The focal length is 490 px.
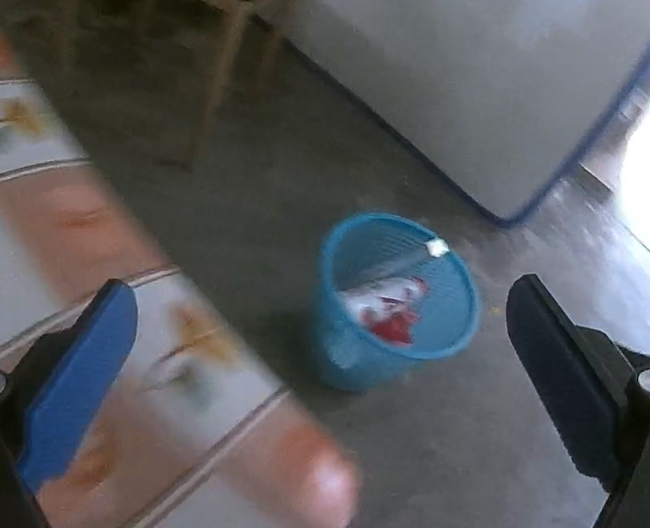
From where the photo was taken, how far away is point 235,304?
2.696 feet

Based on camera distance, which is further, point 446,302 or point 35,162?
point 446,302

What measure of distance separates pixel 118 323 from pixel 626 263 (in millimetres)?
1633

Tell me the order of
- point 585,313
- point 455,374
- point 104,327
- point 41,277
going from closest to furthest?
point 104,327
point 41,277
point 455,374
point 585,313

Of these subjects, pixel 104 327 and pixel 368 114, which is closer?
pixel 104 327

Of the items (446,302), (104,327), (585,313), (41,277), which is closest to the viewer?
(104,327)

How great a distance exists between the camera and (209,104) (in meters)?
0.84

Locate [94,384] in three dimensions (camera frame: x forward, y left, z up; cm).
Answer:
(9.1, 4.6, -2.7)

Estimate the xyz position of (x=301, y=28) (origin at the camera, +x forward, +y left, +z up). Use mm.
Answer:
(1334, 70, 694)

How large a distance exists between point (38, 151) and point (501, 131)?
3.551 feet

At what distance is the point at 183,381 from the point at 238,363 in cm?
3.7

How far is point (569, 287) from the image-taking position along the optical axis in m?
1.19

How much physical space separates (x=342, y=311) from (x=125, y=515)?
1.545ft

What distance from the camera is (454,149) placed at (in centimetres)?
122.0

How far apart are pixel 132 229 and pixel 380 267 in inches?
23.49

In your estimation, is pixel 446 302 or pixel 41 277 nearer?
pixel 41 277

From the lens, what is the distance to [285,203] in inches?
39.46

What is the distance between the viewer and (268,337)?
808mm

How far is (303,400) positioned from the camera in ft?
2.51

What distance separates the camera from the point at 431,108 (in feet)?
3.95

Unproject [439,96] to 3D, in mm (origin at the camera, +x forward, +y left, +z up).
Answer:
(1175, -297, 421)

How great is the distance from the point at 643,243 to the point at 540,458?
107.3cm

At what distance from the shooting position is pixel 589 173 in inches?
62.31
